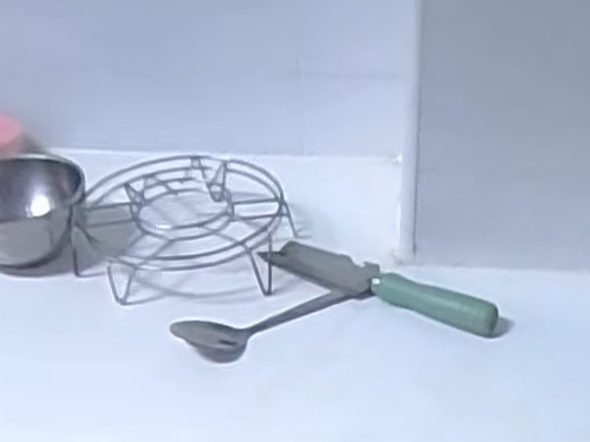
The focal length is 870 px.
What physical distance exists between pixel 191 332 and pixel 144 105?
562 millimetres

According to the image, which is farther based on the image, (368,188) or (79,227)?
(368,188)

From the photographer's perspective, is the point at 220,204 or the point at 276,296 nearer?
the point at 276,296

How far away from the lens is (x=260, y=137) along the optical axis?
105.8 centimetres

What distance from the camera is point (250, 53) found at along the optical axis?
0.87 metres

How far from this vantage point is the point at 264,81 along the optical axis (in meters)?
0.93

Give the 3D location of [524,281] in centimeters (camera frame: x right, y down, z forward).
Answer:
(18.9, 5.0, 70.0)

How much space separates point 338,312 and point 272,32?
281mm

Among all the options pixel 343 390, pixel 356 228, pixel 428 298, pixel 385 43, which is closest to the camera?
pixel 428 298

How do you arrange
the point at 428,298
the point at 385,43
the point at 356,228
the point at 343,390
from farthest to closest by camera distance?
the point at 356,228 → the point at 385,43 → the point at 343,390 → the point at 428,298

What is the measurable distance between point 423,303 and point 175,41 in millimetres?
437

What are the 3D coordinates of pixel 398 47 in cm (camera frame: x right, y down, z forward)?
(10.1, -16.9, 85.2)

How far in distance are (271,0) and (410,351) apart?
310 millimetres

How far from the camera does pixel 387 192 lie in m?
0.91

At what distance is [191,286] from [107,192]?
134 millimetres

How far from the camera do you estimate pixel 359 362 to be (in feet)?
2.33

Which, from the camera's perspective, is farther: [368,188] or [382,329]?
[368,188]

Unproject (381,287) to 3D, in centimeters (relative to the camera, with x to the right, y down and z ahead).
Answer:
(6.7, 5.1, 66.7)

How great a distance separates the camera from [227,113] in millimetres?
1035

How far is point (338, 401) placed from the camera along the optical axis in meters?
0.74

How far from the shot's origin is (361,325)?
685 millimetres

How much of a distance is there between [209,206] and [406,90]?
28.2cm

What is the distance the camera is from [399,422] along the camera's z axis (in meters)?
0.73
